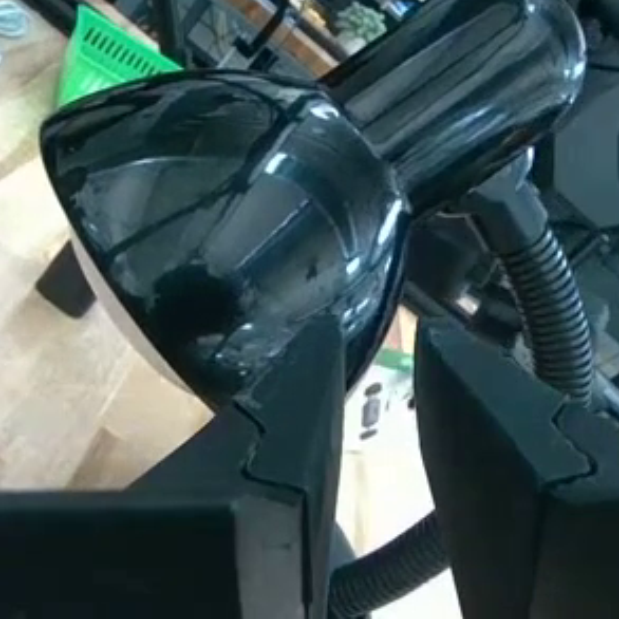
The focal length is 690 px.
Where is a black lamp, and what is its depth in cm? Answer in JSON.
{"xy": [248, 182], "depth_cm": 19.0}
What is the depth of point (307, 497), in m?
0.061
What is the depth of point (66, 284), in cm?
38.0
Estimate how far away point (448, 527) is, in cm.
8.8
